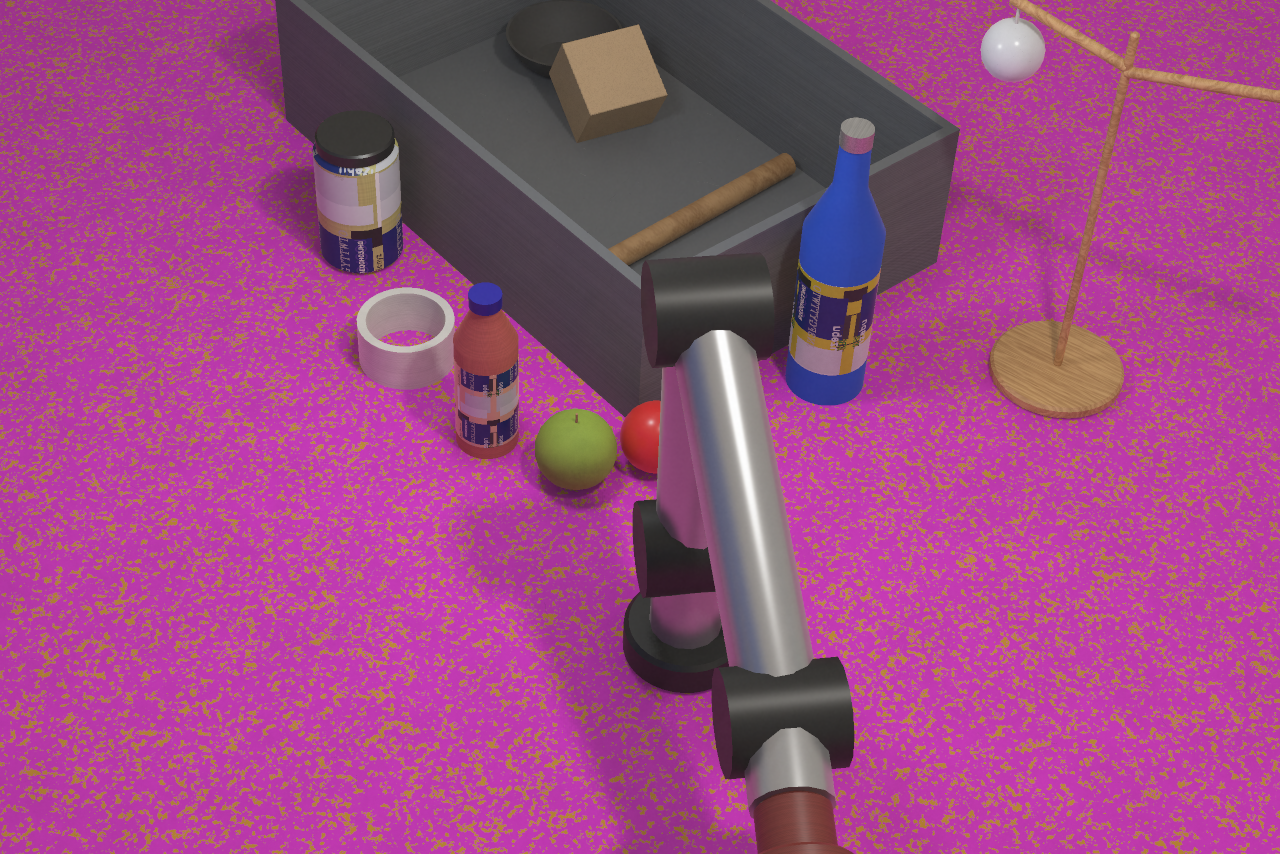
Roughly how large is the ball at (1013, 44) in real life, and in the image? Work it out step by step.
Actual size ≈ 5.5 cm
Opposite edges: (1013, 18), (1013, 81)
Size in the image = 81 − 18 = 63 px
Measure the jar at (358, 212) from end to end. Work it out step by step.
Actual size ≈ 16.2 cm
Opposite edges: (353, 110), (362, 272)
Size in the image = √((362 − 353)² + (272 − 110)²) = 162 px
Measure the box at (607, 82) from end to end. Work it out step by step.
Actual size ≈ 10.9 cm
Opposite edges: (558, 96), (656, 70)
Size in the image = √((656 − 558)² + (96 − 70)²) = 101 px
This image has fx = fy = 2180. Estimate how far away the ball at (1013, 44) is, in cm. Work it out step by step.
Distance = focal length × actual size ÷ size in the image = 2180 × 5.5 ÷ 63 = 190.3 cm
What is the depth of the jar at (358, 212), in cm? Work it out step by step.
Distance = focal length × actual size ÷ size in the image = 2180 × 16.2 ÷ 162 = 218.0 cm
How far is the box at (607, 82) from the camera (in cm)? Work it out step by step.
Distance = focal length × actual size ÷ size in the image = 2180 × 10.9 ÷ 101 = 235.3 cm
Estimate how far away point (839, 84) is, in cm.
222.8
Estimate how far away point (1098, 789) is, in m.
1.78
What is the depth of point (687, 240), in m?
2.25
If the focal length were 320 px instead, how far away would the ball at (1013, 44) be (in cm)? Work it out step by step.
Distance = focal length × actual size ÷ size in the image = 320 × 5.5 ÷ 63 = 27.9 cm
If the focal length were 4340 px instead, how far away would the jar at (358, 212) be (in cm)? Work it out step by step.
Distance = focal length × actual size ÷ size in the image = 4340 × 16.2 ÷ 162 = 434.0 cm
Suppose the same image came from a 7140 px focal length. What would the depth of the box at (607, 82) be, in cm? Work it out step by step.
Distance = focal length × actual size ÷ size in the image = 7140 × 10.9 ÷ 101 = 770.6 cm
